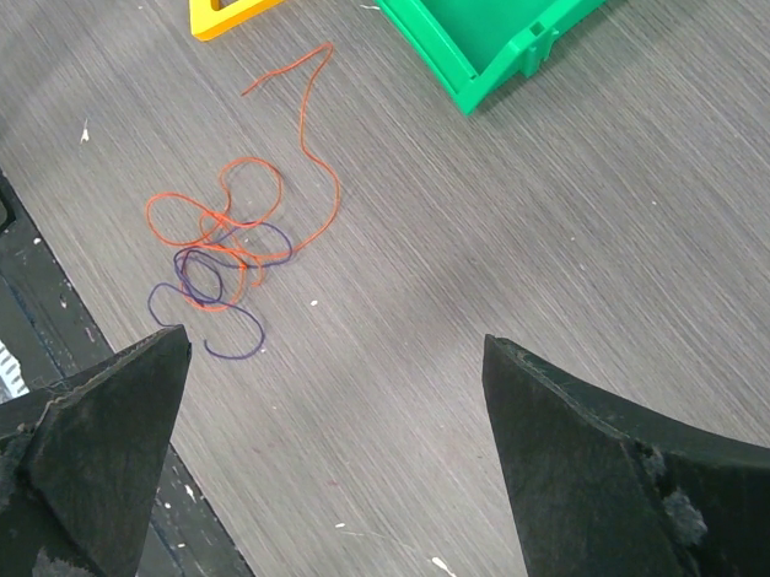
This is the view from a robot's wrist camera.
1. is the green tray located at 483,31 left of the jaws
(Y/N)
N
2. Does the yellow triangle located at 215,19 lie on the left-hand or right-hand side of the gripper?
left
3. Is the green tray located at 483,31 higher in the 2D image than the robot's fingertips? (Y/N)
Y
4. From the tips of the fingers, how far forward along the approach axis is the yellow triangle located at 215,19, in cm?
37.1 centimeters
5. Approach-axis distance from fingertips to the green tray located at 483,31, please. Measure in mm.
317 millimeters
